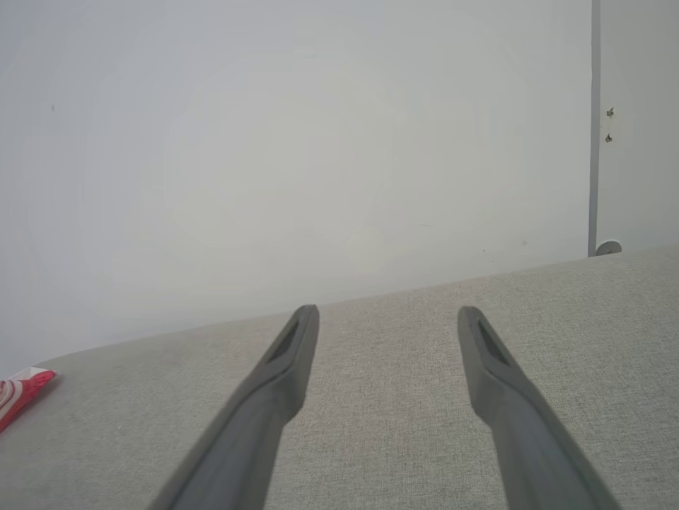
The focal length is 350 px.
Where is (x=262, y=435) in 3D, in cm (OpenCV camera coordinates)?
(-1.6, 3.9, 7.7)

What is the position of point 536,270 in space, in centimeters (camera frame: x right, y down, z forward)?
(22.8, 1.8, 38.2)

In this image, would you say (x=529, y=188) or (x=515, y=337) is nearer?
(x=515, y=337)

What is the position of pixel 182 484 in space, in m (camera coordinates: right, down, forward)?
(-0.027, 0.039, 0.061)

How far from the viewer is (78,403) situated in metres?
0.43

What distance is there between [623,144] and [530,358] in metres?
0.43

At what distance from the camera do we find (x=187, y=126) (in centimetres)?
53.1

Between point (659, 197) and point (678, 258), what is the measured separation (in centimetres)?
24.9

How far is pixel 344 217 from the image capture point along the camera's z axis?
56.6 cm

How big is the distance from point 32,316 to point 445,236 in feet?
2.72

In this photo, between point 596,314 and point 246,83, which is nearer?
point 596,314

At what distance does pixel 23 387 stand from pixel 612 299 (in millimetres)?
661

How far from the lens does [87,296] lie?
71.1 centimetres

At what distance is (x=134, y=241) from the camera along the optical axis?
0.64 metres

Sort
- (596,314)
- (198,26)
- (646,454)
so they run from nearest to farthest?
(646,454) < (596,314) < (198,26)

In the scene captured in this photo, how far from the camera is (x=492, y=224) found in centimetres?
53.5

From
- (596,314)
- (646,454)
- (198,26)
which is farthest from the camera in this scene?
(198,26)

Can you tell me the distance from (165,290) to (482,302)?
0.57 metres

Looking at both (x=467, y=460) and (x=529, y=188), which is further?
(x=529, y=188)

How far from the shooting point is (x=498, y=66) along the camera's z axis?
1.429ft

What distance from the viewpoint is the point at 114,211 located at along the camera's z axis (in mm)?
617

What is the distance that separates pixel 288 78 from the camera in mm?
482

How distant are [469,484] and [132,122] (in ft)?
1.98
